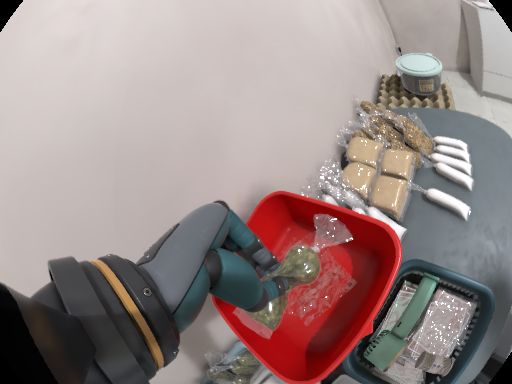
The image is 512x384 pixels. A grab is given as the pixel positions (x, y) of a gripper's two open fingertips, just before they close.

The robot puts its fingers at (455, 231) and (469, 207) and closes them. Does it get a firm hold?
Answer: No

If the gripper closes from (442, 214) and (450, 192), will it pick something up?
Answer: Yes

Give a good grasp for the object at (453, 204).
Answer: [[439, 214], [453, 192]]

